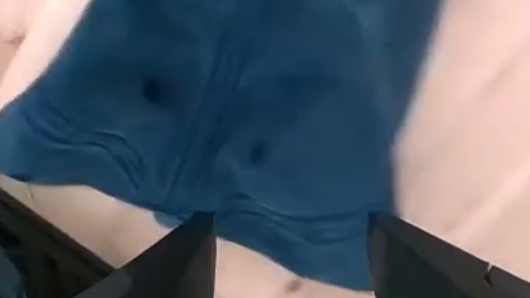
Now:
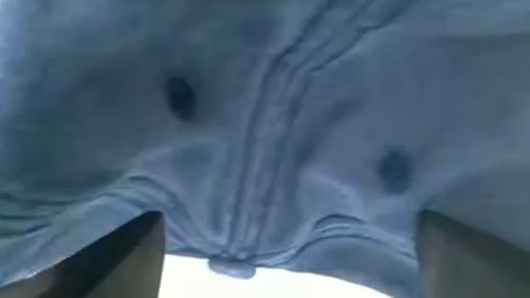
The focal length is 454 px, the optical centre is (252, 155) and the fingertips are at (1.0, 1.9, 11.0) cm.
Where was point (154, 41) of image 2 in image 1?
[142, 57]
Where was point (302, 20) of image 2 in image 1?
[211, 59]
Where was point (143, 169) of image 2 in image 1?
[124, 132]
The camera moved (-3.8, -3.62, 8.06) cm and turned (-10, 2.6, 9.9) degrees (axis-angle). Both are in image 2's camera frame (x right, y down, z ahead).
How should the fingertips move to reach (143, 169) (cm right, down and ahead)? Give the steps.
Match in image 1: (124, 132)
Lens distortion: small
Without the rotation = (124, 132) rotated by (10, -2.6, -9.9) degrees = (90, 76)
Shift in y = 76 - 169 = -93 px
Pixels from centre = 76 - 155 = -79 px
Depth = (focal length · move down - pixels from centre · move ahead) / shift = (454 · (-3.62) - (-79) · 8.06) / (-93) = (-1643.48 - (-636.74)) / (-93) = -1006.74 / (-93) = 10.8 cm
Right of the camera = (x - centre x) · depth / focal length = (143 - 252) · 10.8 / 454 = -2.6 cm
Down from the camera = (y - centre y) · depth / focal length = (169 - 155) · 10.8 / 454 = 0.3 cm
Offset = (right, down, depth) - fingertips = (-2.6, 0.3, 10.8) - (1.0, 1.9, 11.0) = (-3.6, -1.6, -0.2) cm
Between the fingers? maybe
